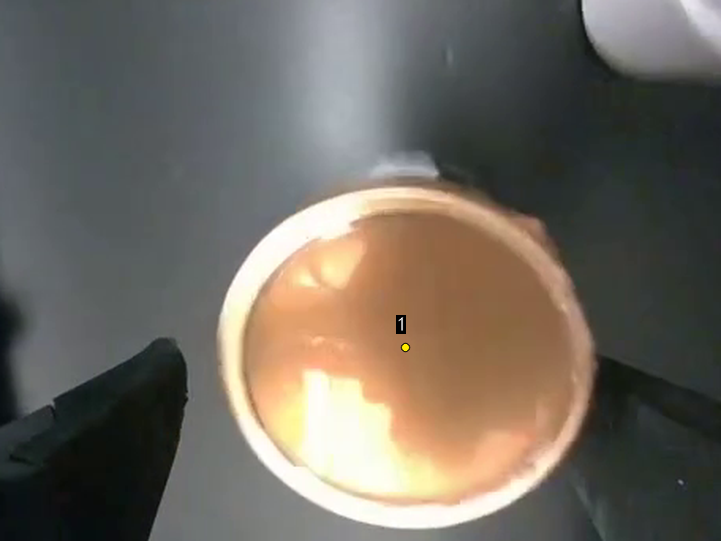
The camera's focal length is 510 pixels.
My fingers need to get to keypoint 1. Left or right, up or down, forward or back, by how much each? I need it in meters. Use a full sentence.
The three-part move needed to put the fingertips on keypoint 1 is 0.004 meters right, 0.017 meters up and 0.025 meters back.
